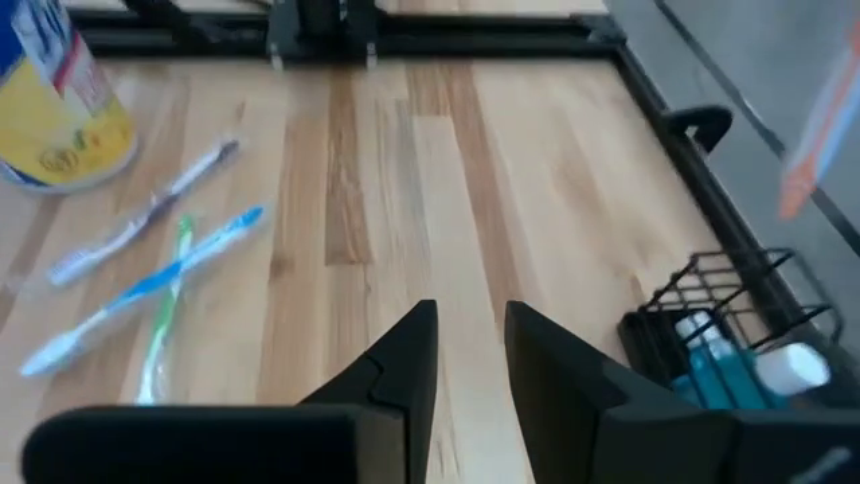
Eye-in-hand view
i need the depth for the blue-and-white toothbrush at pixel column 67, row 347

28.2 cm

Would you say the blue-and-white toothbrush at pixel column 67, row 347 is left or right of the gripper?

left

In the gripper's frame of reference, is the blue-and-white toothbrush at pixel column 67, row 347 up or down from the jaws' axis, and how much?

down: 10.6 cm

